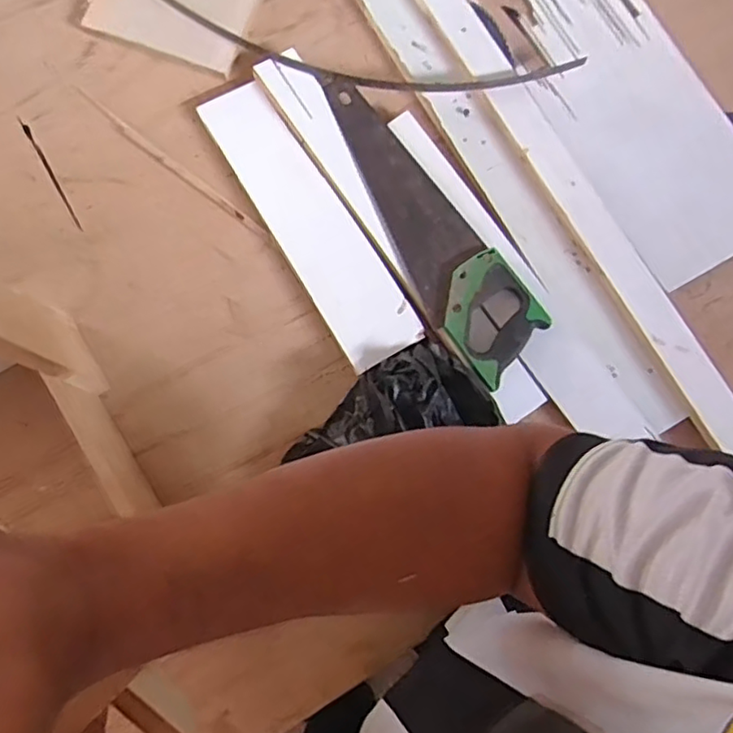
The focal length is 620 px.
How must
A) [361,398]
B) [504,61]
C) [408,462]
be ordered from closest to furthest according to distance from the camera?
[408,462], [361,398], [504,61]

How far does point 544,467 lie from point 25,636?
0.238 metres

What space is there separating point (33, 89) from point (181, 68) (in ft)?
0.654

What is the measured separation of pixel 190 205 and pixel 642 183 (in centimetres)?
61.9

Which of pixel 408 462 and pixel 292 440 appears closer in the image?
pixel 408 462

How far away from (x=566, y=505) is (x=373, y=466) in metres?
0.093

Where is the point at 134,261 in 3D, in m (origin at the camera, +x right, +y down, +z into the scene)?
(-0.293, -0.133, 0.787)

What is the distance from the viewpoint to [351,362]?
755 mm

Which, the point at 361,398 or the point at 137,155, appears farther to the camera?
the point at 137,155

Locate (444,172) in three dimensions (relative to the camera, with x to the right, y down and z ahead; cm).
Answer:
(10.1, -24.9, 80.2)

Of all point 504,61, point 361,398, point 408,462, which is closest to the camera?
point 408,462

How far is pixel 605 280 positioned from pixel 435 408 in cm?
27.5

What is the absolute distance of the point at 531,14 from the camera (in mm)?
890

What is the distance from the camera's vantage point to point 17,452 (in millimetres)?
738

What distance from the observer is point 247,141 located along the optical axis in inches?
31.64

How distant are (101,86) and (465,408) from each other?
639 millimetres

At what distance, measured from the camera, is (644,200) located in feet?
2.877

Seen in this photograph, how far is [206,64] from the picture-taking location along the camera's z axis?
2.726ft

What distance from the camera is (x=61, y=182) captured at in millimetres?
817

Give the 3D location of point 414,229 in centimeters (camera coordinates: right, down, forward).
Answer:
(5.9, -17.0, 77.4)

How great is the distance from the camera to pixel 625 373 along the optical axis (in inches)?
30.26

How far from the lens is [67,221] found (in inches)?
31.50
